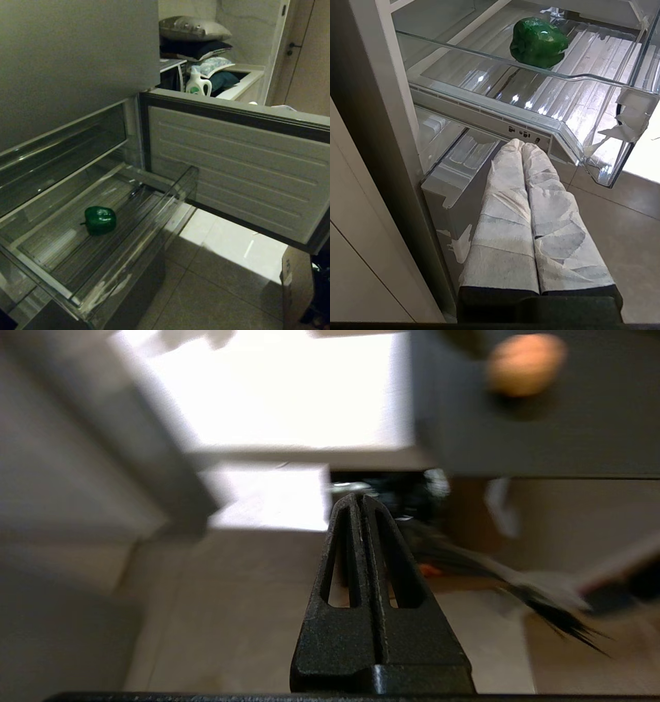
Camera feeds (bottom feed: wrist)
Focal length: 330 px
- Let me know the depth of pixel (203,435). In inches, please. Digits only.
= 18.5
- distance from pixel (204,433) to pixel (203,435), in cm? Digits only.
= 0.3
